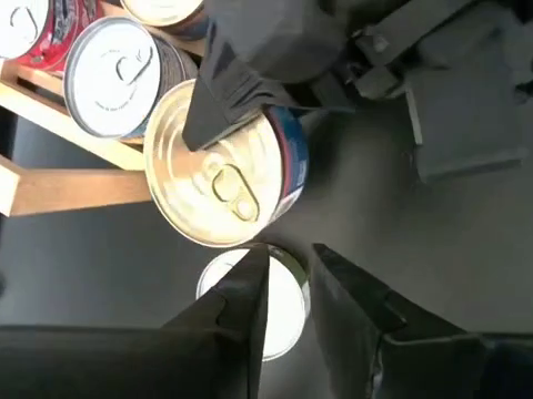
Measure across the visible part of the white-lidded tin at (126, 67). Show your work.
True size ≈ 8.3 cm
Opposite edges: (77, 122), (155, 36)
Size in the image = √((155 - 77)² + (122 - 36)²) = 116 px
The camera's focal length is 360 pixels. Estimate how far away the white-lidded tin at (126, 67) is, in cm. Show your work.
Distance = focal length · true size / size in the image = 360 · 8.3 / 116 = 25.8 cm
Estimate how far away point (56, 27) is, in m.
0.28
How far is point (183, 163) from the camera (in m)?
0.19
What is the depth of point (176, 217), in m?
0.19
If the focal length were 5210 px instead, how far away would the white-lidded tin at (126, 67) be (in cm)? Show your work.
Distance = focal length · true size / size in the image = 5210 · 8.3 / 116 = 372.8 cm
